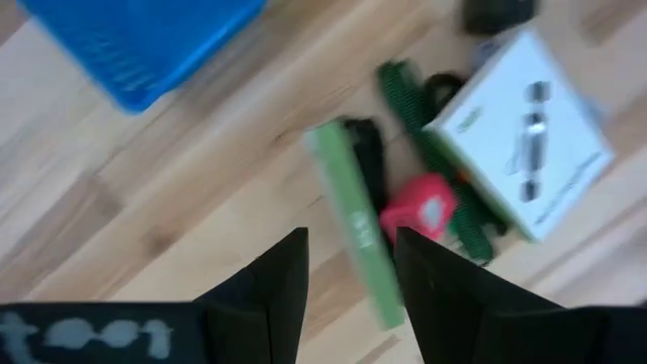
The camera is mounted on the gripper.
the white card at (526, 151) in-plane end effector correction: 11.9 cm to the right, then 0.4 cm up.
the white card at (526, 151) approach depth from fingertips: 11.0 cm.
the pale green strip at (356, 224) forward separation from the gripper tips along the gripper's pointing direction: 5.4 cm.
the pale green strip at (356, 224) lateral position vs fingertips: 0.5 cm to the right.
